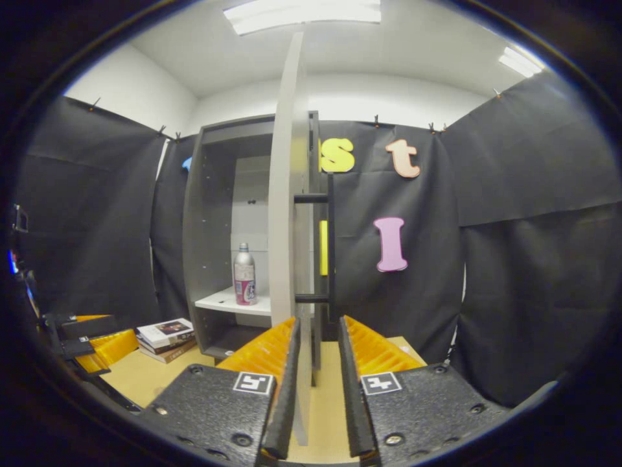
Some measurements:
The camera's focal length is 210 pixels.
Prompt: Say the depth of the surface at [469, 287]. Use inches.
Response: Roughly 29 in from the viewpoint.

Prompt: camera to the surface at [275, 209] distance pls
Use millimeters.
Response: The depth is 124 mm.

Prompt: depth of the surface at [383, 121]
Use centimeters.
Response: Estimated at 96 cm.

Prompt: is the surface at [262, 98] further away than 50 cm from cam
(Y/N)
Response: Y

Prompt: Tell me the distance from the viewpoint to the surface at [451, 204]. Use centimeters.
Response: 83 cm from the camera.

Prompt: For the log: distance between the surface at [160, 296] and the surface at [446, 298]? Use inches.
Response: Close to 53 in.

